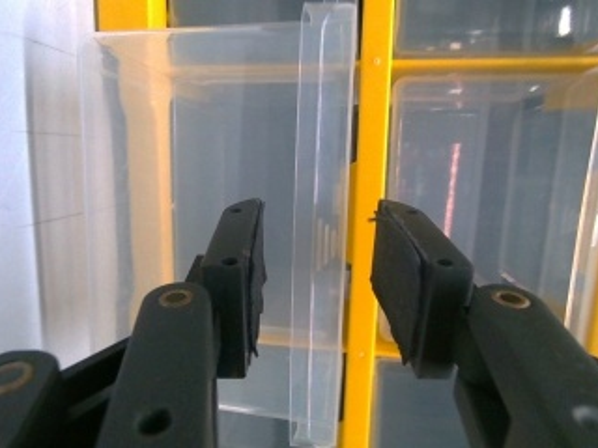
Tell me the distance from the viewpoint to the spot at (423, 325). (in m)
Approximately 0.079 meters
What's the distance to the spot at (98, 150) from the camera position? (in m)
Approximately 0.166 meters
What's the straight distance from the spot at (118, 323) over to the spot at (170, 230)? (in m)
Approximately 0.051 meters
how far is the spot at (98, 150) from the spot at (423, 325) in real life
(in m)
Approximately 0.147 meters
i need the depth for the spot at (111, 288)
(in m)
Approximately 0.183 meters
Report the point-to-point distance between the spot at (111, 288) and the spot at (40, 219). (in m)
Approximately 0.053 meters
